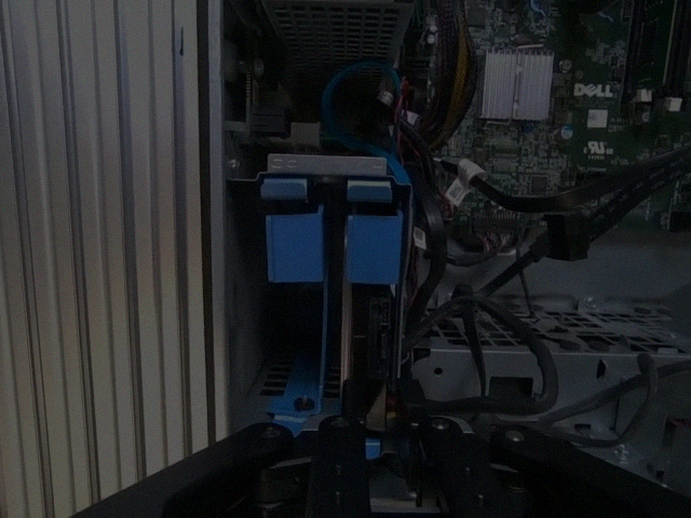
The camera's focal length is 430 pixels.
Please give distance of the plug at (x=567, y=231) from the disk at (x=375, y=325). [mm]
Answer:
81
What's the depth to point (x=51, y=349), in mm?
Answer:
332
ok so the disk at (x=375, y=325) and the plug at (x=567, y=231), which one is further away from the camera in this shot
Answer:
disk
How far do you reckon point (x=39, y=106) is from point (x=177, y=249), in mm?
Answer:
140
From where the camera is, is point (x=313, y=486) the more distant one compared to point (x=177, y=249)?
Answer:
No.
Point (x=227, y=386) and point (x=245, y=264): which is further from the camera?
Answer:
point (x=245, y=264)
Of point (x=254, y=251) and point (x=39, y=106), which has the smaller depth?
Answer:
point (x=254, y=251)
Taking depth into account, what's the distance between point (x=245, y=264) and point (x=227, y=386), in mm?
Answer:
55
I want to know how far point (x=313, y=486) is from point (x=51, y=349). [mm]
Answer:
338
